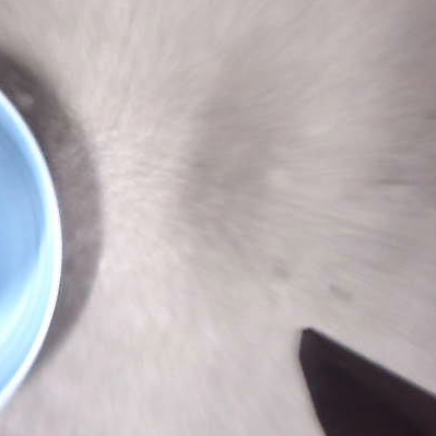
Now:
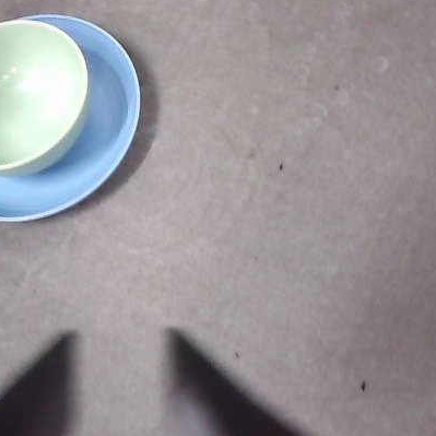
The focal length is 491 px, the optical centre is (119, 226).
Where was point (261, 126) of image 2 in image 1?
[294, 211]
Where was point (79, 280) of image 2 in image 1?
out of view
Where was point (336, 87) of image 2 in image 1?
out of view
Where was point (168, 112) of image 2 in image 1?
[117, 195]
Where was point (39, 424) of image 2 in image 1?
on the gripper
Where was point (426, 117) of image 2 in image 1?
out of view
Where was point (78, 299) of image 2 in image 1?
out of view
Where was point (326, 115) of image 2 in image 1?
[422, 175]
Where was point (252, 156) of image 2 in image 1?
[285, 277]
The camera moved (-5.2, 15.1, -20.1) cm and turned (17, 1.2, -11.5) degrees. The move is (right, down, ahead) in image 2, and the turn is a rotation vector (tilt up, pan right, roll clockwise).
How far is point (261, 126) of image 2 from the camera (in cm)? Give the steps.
Same point in image 1: (294, 211)
Lens distortion: small
Without the rotation = (294, 211) rotated by (-17, -1.2, 11.5) degrees = (275, 395)
Shift in y = 395 − 126 = 269 px
Pixels from centre = 395 − 226 = 169 px
Depth = (focal length × move down − pixels from centre × move ahead) / shift = (491 × 15.1 − 169 × (-20.1)) / 269 = (7414.1 − (-3396.9)) / 269 = 10811 / 269 = 40.2 cm
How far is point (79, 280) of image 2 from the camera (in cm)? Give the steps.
Same point in image 1: out of view, so can't triangulate
Depth by eye ≈ 39.0 cm
